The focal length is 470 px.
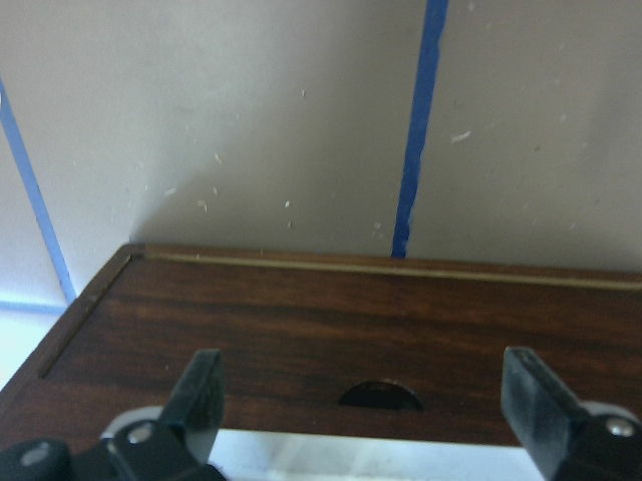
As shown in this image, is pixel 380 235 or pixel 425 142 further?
pixel 380 235

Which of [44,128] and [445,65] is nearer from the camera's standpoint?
[445,65]

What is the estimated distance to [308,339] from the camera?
24.7 centimetres

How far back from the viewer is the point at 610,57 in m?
0.22

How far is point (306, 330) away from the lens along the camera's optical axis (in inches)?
9.92

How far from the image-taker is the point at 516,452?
191 millimetres

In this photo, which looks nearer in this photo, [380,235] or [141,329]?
[141,329]

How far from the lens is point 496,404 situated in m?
0.21

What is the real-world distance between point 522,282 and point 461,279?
36mm

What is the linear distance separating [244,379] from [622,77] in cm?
23.3

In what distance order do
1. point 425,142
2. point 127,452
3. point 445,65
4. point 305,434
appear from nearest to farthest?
point 127,452 → point 305,434 → point 445,65 → point 425,142

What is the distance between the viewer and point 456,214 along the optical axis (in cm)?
27.8

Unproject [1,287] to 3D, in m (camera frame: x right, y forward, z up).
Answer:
(-0.251, 0.357, -0.037)

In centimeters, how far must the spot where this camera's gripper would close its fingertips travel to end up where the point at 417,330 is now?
10.1

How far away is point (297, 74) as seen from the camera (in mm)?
243

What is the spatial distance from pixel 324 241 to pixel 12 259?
0.23m

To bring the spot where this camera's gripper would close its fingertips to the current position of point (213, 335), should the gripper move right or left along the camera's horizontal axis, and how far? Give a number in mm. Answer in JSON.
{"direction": "left", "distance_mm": 73}

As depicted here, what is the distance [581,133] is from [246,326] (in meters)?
0.20

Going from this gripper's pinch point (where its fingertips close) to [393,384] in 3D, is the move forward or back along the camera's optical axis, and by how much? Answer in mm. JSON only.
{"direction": "forward", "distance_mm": 66}

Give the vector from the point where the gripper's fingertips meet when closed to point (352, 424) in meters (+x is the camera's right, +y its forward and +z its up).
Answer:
(-0.002, 0.038, -0.039)

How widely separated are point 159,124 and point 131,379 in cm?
14.0

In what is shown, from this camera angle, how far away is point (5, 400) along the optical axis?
0.21 m

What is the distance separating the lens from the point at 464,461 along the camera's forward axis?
19.5cm

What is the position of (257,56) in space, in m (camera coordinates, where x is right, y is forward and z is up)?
(-0.037, 0.240, 0.094)

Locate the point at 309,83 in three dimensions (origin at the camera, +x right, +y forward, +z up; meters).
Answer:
(-0.010, 0.245, 0.081)

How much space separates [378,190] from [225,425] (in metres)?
0.15

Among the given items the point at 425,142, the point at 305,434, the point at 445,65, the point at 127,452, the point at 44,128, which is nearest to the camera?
the point at 127,452
